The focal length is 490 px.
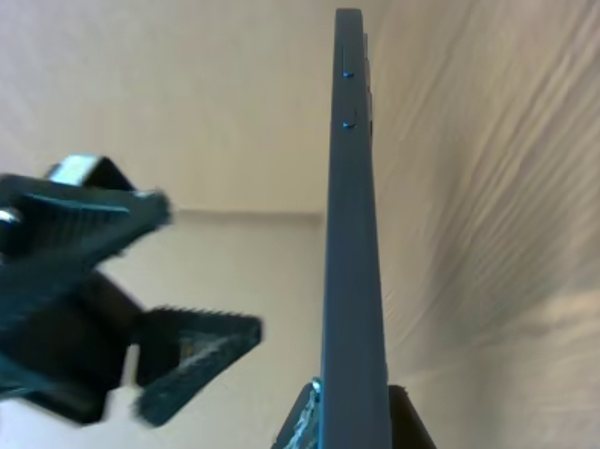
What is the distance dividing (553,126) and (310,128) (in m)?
0.52

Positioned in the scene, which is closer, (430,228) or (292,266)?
(430,228)

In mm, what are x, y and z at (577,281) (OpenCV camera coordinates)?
(138, 28, 228)

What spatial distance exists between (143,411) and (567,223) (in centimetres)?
23.9

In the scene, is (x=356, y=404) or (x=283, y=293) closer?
(x=356, y=404)

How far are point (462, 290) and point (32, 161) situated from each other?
720mm

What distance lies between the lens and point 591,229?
21.7 centimetres

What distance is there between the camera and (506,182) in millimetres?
294

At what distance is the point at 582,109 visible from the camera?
8.70 inches

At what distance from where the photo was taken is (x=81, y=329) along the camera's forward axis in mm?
262

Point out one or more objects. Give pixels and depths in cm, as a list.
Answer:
- phone (350, 217): 9.2 cm

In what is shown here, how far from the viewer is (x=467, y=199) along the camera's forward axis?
349 mm

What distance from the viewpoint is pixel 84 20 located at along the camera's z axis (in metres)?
0.56

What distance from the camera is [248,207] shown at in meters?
0.96

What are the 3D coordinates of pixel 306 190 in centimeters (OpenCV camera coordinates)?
(1.5, -6.2, 91.3)

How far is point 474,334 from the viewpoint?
343mm

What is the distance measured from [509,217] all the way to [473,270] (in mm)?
65

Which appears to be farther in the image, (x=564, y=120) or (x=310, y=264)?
(x=310, y=264)
